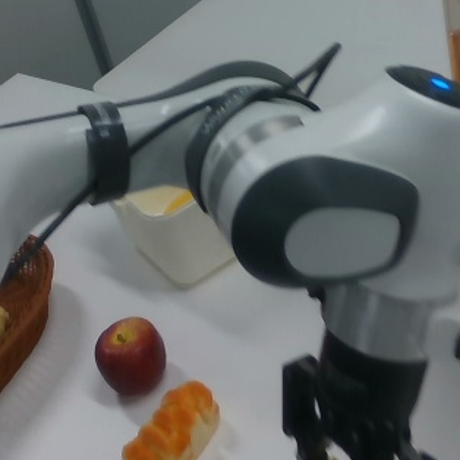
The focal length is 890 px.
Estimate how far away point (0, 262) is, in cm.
48.4
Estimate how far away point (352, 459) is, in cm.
63.2
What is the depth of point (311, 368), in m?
0.679
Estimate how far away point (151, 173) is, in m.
0.593
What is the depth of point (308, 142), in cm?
50.8
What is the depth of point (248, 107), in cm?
55.6
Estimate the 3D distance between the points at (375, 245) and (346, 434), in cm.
19.2
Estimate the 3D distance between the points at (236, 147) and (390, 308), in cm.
14.5
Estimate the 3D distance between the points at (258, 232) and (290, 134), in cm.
6.1
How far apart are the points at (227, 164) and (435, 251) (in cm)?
14.1
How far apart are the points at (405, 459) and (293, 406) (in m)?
0.103
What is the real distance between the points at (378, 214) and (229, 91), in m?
0.137
